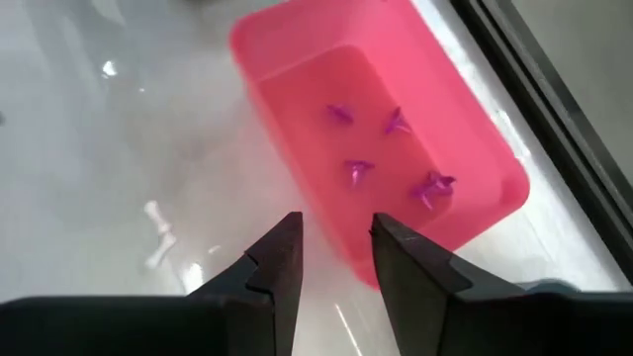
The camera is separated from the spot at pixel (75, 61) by 242 mm.
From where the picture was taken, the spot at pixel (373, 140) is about 259 mm away.
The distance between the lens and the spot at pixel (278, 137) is 249 mm.
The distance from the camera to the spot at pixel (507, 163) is 204 mm.
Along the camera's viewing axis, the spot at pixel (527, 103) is 279 mm out.
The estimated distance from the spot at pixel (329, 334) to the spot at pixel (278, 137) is 148 mm.
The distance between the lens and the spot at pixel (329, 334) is 223 mm.
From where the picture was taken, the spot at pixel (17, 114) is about 228 mm away.
